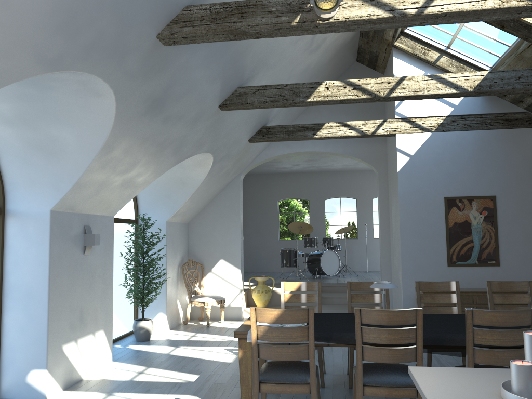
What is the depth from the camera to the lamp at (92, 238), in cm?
517.9
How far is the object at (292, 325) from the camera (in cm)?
399.0
